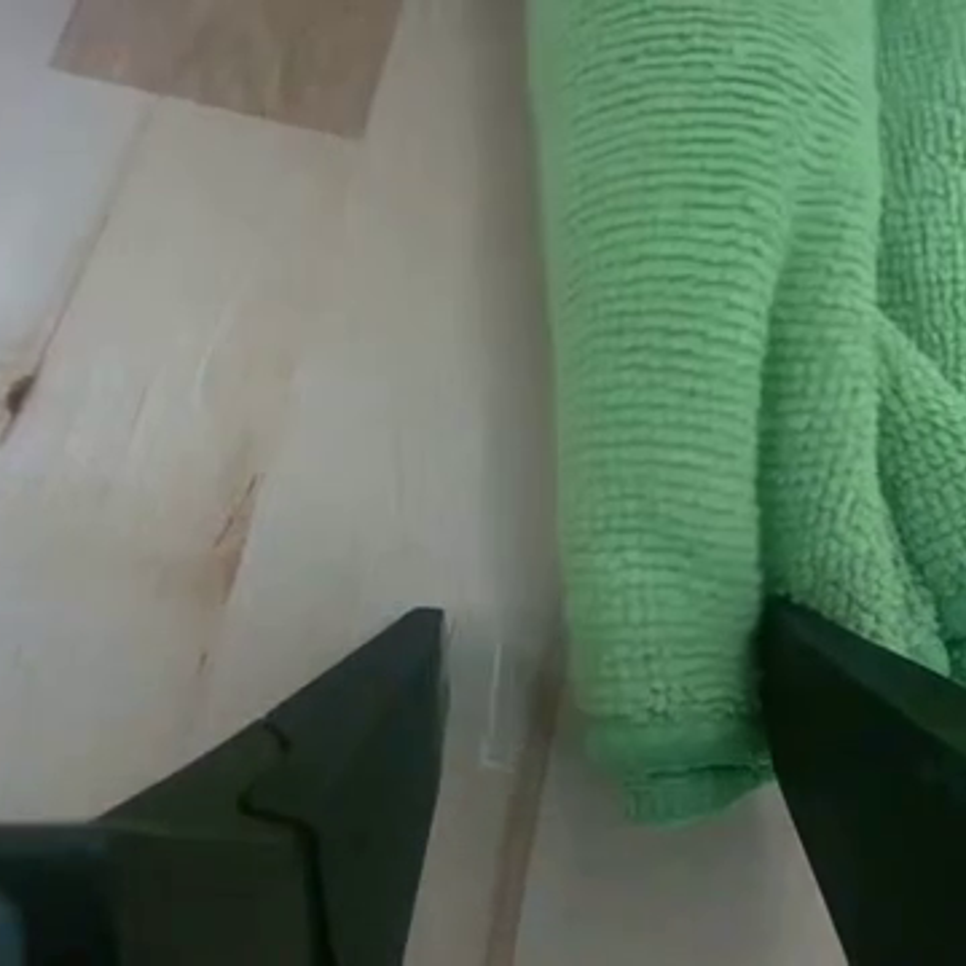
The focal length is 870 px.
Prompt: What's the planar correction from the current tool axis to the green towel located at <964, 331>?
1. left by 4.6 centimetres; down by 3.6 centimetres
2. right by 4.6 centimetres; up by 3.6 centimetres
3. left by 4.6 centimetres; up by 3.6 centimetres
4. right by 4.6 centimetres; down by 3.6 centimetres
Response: 2. right by 4.6 centimetres; up by 3.6 centimetres

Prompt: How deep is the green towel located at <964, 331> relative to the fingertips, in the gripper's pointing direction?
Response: 1.4 centimetres

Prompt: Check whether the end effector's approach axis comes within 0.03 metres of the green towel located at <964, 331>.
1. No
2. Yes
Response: 1. No

